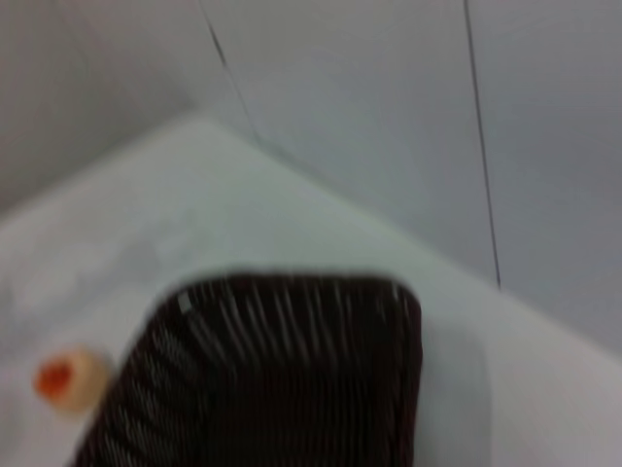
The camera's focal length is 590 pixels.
> Depth reading at the spot at pixel (525, 114)?
344 mm.
> Can you estimate how far the spot at pixel (525, 114) is from the spot at pixel (378, 341)?
193 mm.
> What's the spatial distance between the spot at pixel (178, 217) and the spot at pixel (339, 366)?
337 mm.
